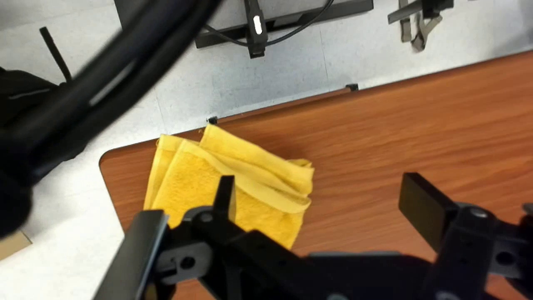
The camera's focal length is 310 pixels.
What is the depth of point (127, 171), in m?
0.36
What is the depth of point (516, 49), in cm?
105.9
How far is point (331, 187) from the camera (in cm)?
37.1
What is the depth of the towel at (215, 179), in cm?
35.1
